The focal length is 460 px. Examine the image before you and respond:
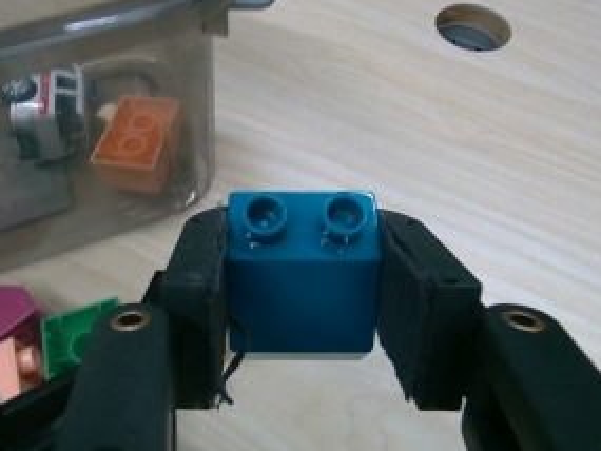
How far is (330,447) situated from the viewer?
0.185m

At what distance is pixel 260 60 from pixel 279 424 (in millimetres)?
214

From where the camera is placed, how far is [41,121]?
13.9 cm

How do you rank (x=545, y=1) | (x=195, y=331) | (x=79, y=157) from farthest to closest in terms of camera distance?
1. (x=545, y=1)
2. (x=79, y=157)
3. (x=195, y=331)

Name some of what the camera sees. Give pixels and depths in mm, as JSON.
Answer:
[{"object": "blue brick", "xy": [300, 275], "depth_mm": 87}]

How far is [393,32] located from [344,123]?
0.089 metres

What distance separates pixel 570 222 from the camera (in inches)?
9.60

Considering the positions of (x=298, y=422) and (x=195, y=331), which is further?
(x=298, y=422)

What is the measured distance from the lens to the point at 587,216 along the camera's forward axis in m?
0.246

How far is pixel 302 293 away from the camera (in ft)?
0.291

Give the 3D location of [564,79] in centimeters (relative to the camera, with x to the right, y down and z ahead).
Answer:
(16.3, -9.1, 29.6)

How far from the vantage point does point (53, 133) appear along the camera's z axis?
14.7 cm

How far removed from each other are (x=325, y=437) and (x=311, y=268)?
0.416 feet

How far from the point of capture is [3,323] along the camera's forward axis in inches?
6.63

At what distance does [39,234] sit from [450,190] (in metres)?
0.203

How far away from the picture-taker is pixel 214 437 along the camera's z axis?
18.4 centimetres

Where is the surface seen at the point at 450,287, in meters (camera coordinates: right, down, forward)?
(0.021, 0.009, 0.069)

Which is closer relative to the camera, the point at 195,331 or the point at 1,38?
the point at 195,331
